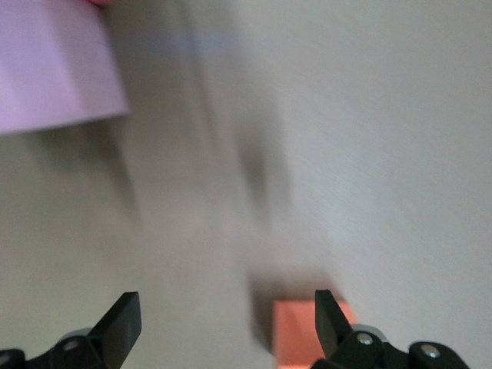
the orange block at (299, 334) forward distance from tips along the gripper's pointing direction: 3.6 centimetres
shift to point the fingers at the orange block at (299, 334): 4.7 centimetres to the right, 4.9 centimetres down
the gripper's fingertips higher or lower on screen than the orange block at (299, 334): higher
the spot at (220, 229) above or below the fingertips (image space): above
